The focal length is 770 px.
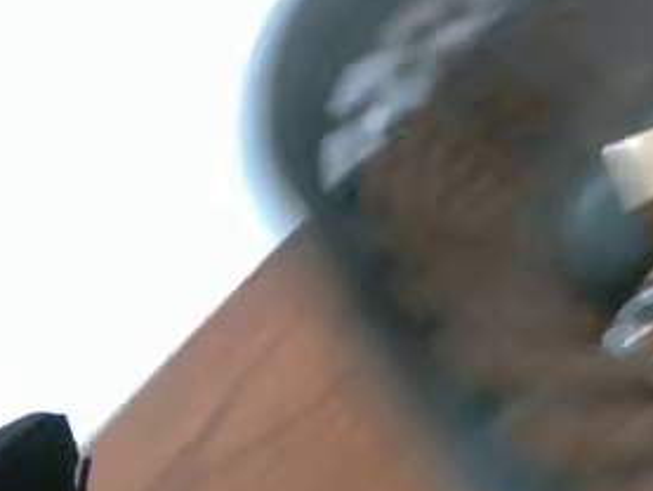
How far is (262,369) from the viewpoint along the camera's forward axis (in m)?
0.643

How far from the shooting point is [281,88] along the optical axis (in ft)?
1.093

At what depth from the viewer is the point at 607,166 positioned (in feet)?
1.495

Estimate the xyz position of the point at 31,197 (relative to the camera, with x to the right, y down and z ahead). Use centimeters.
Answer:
(-18.7, -3.2, 52.3)

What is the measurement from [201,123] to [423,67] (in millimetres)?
218

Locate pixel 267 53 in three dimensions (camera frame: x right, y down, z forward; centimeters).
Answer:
(-2.4, -8.1, 32.6)

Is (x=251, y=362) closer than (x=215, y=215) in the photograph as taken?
No

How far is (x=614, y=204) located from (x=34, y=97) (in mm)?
355

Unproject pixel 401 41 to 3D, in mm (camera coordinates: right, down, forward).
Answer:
(35, -93, 344)

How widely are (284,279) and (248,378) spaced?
0.278 feet

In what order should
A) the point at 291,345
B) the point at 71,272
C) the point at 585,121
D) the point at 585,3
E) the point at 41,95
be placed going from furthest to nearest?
the point at 291,345 → the point at 71,272 → the point at 41,95 → the point at 585,121 → the point at 585,3

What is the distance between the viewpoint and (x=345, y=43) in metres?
0.332

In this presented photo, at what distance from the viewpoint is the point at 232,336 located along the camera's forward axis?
67.1cm

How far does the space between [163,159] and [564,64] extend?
0.927ft

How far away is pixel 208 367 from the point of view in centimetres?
68.0

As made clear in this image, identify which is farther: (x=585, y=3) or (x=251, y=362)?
(x=251, y=362)

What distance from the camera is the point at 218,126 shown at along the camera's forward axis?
54.1 centimetres

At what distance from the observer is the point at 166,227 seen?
0.594 meters

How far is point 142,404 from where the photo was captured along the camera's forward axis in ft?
2.348

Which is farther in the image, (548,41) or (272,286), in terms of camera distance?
(272,286)

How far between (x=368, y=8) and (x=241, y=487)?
1.399 ft

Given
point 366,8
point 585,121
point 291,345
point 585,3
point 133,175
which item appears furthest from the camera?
point 291,345

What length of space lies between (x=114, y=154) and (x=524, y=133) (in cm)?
27.0
